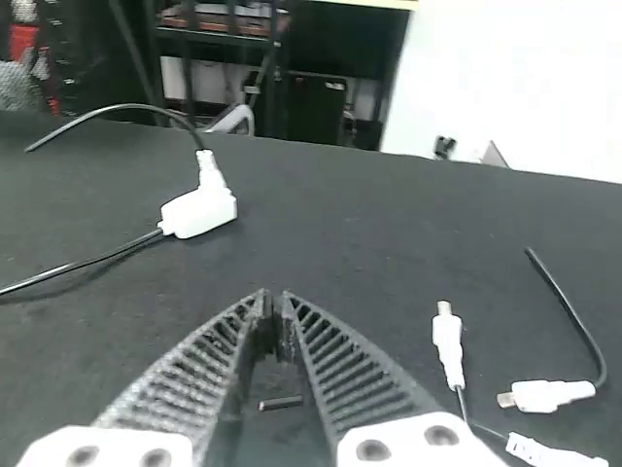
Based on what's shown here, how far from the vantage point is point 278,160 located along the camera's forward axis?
41.8cm

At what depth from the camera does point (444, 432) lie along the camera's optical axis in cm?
7.7

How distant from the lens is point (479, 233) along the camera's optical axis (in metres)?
0.360

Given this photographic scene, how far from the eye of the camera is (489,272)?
0.323 m

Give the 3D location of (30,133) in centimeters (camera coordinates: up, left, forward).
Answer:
(8.9, 26.2, 42.2)

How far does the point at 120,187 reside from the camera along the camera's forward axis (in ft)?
1.196

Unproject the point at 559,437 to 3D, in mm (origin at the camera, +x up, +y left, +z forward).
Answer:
(-110, -133, 231)

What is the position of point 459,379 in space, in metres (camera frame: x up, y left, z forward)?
(-0.084, -0.085, 0.244)

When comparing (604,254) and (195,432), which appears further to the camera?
(604,254)

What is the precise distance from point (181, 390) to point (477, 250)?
29.9cm

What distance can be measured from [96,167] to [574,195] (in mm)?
436

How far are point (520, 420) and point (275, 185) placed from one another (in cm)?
24.8

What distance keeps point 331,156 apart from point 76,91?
47.6 centimetres

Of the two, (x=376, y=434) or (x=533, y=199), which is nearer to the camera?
(x=376, y=434)

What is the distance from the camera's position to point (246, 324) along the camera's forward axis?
11.0cm

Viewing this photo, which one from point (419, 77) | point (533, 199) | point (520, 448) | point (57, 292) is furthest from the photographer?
point (419, 77)

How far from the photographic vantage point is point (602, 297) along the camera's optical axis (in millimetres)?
315

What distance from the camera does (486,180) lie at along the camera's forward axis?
0.424 meters

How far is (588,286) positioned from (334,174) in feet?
0.715

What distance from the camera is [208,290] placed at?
28.6 centimetres

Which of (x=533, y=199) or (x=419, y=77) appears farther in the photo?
(x=419, y=77)

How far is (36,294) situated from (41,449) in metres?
0.236

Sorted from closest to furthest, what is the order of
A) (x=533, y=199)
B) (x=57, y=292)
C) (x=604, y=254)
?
(x=57, y=292) < (x=604, y=254) < (x=533, y=199)
